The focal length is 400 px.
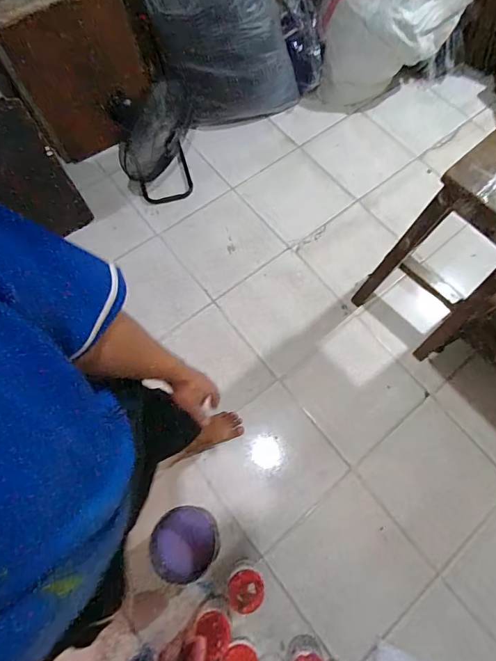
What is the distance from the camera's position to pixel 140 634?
129.7 cm

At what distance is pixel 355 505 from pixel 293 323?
2.263ft

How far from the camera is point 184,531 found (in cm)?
121.1

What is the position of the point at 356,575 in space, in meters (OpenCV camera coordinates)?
(0.365, 0.801, 1.344)

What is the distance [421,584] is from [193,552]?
744mm

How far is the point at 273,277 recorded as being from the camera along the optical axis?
167.3cm

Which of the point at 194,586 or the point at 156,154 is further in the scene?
the point at 156,154

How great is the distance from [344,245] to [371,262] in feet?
0.470

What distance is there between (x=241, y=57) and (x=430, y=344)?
1.484 m

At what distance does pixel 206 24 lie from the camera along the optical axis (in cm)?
157.0

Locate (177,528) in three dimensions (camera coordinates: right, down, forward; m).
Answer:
(-0.198, 0.570, 1.218)

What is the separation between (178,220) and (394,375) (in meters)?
1.120

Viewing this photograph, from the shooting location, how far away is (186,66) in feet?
5.650

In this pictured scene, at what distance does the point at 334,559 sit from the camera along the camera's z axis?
1.366m

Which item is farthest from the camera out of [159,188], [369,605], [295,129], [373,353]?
[295,129]

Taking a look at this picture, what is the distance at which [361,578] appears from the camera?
1339mm

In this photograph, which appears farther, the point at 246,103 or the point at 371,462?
the point at 246,103

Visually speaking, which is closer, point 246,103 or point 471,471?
point 471,471

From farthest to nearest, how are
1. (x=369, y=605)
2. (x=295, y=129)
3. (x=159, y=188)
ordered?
(x=295, y=129) > (x=159, y=188) > (x=369, y=605)

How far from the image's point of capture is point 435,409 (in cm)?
148.2

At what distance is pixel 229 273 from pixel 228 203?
0.357 metres

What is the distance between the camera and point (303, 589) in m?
1.344

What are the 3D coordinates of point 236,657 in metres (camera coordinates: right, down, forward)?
(-0.024, 0.893, 1.161)
